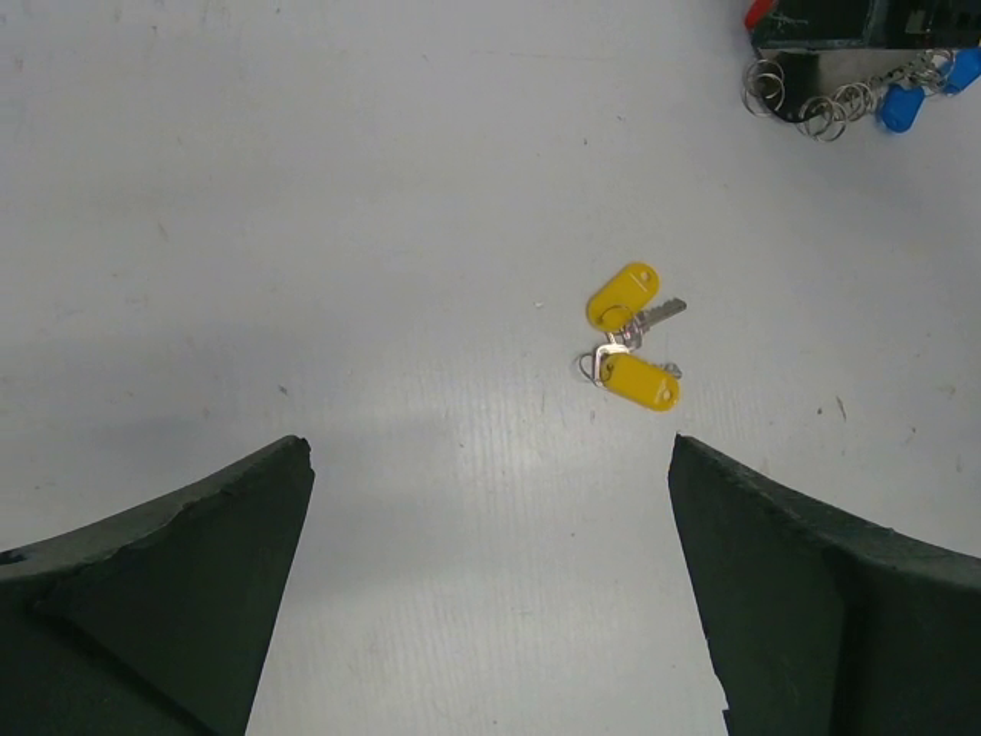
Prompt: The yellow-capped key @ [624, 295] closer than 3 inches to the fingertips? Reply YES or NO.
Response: NO

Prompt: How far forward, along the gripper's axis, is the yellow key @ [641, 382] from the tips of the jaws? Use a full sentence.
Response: Ignoring sideways offset, the yellow key @ [641, 382] is ahead of the fingertips along the gripper's axis by 12.3 centimeters.

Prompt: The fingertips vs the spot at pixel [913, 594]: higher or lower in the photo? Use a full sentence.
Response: In the photo, the fingertips appear higher than the spot at pixel [913, 594].

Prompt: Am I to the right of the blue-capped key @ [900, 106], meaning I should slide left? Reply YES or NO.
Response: NO

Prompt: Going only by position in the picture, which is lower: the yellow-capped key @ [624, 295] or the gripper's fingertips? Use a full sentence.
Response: In the picture, the gripper's fingertips appear lower than the yellow-capped key @ [624, 295].

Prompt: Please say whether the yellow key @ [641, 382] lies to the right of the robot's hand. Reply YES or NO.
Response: YES

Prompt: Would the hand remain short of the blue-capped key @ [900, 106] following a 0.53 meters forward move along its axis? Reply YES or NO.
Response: NO

